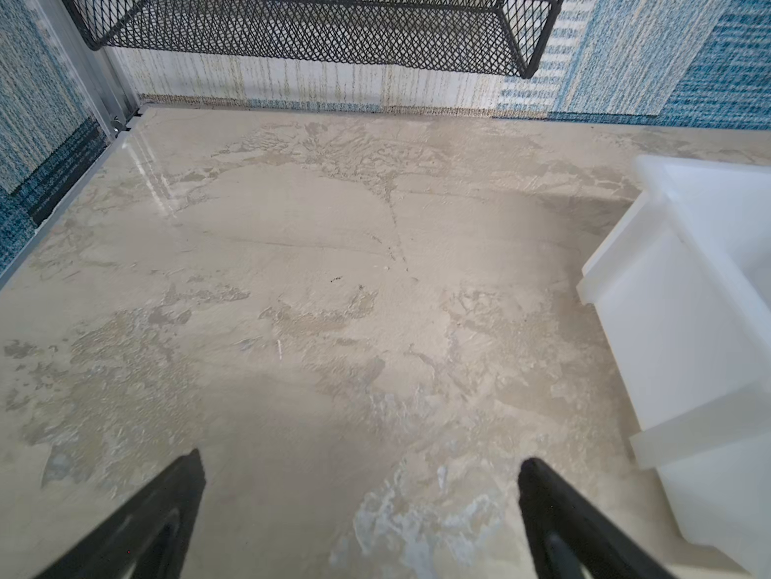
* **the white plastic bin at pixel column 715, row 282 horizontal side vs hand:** right
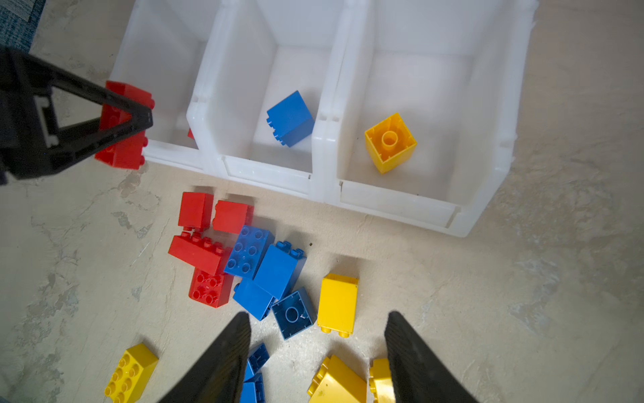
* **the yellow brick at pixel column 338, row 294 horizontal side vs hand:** right
